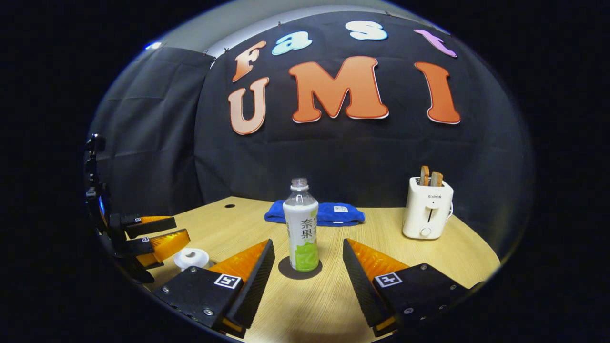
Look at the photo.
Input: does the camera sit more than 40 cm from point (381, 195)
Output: Yep.
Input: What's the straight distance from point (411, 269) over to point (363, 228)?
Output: Approx. 38.7 cm.
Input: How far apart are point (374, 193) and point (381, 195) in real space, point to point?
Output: Approx. 3.2 cm.
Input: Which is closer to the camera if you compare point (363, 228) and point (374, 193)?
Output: Point (363, 228).
